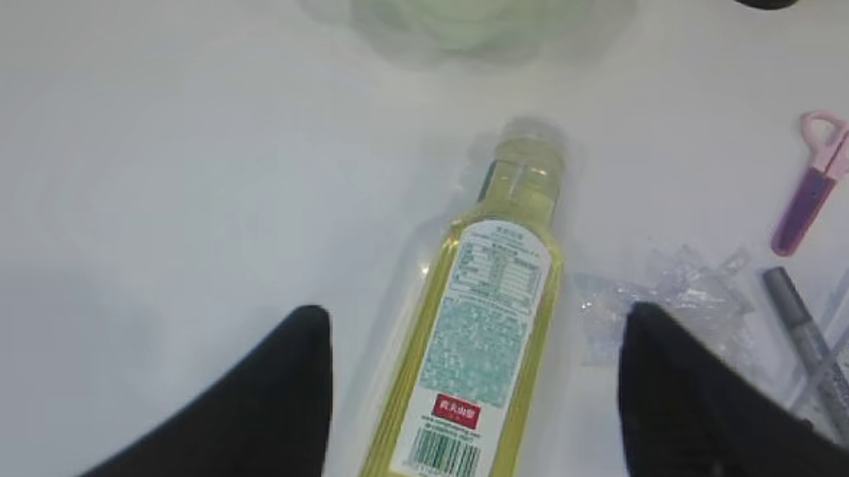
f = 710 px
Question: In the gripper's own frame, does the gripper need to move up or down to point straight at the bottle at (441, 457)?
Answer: down

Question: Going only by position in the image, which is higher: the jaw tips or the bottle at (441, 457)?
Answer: the jaw tips

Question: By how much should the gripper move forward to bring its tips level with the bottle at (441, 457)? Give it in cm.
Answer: 11.7cm

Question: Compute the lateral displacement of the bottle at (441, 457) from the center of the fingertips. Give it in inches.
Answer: left by 0.5in

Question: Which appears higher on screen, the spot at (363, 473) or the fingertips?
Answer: the fingertips

